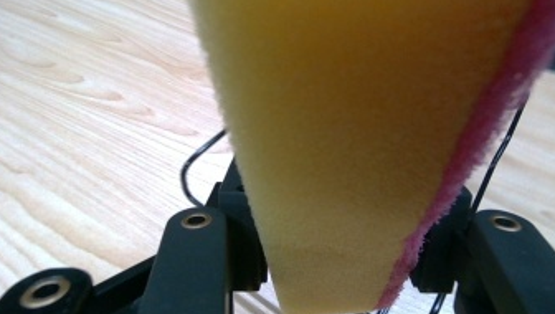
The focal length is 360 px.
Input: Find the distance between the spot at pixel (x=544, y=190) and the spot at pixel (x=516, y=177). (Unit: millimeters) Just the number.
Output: 20
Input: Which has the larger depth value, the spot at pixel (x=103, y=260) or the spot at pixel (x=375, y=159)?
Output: spot at pixel (x=103, y=260)
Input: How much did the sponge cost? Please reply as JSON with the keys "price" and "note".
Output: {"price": null, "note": "The photo doesn't show what the sponge cost, so I can't tell."}
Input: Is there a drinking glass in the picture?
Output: No, there is no drinking glass in view.
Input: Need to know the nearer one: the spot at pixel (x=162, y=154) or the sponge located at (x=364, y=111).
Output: sponge located at (x=364, y=111)
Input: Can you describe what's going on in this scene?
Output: A yellow sponge with a pinkish-red layer along one side fills the middle of the view, between the black jaws of a gripper. Behind it is a light surface with a wood-grain pattern, and some thin black cables are visible near the gripper.
